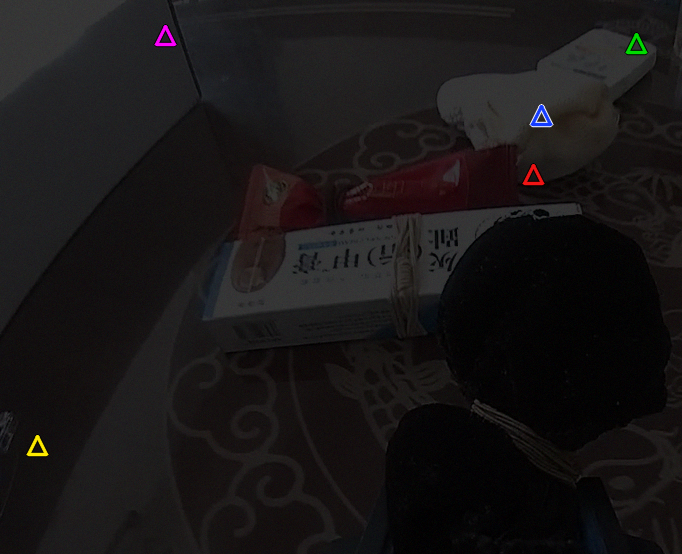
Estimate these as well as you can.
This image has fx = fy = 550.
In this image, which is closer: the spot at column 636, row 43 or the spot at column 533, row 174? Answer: The spot at column 533, row 174.
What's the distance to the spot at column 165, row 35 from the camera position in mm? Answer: 337mm.
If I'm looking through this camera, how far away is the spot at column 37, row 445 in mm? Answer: 211mm.
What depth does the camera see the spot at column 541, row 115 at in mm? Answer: 204mm.
